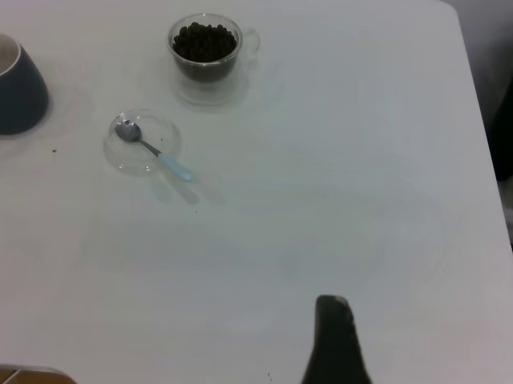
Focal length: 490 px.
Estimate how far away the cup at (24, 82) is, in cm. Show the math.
Physical span ≈ 9.3 cm
Endpoints: (24, 50), (24, 130)
Span in the image = 130 - 50 = 80 px
Depth = focal length * physical span / span in the image = 490 * 9.3 / 80 = 57.0 cm
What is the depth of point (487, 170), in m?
0.568
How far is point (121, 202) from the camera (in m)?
0.532
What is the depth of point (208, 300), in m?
0.478
